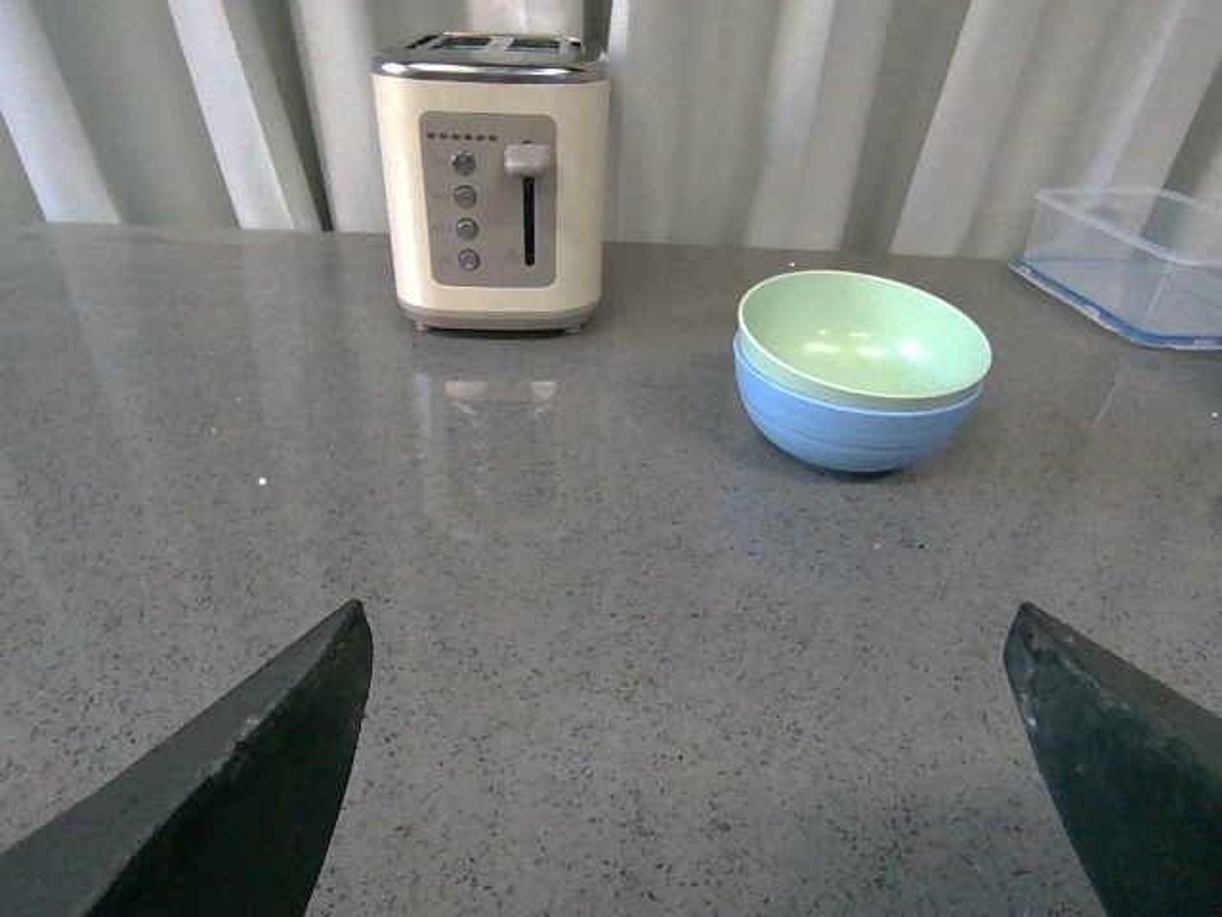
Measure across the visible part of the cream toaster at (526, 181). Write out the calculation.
Real span ≈ 14.3 cm
Edges: (386, 181), (604, 181)
Apparent span = 604 - 386 = 218 px
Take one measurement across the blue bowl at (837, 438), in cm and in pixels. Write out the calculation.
Real span ≈ 11.3 cm
Edges: (739, 393), (949, 435)
Apparent span = √((949 - 739)² + (435 - 393)²) = 214 px
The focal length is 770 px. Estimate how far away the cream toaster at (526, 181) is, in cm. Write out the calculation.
Depth = focal length × real span / apparent span = 770 × 14.3 / 218 = 50.5 cm
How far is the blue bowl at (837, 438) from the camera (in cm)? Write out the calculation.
Depth = focal length × real span / apparent span = 770 × 11.3 / 214 = 40.7 cm
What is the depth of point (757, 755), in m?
0.27
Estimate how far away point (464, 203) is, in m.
0.50
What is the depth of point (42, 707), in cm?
27.3
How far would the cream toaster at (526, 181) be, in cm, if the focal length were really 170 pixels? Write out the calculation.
Depth = focal length × real span / apparent span = 170 × 14.3 / 218 = 11.2 cm
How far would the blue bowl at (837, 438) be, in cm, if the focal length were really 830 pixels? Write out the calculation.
Depth = focal length × real span / apparent span = 830 × 11.3 / 214 = 43.8 cm
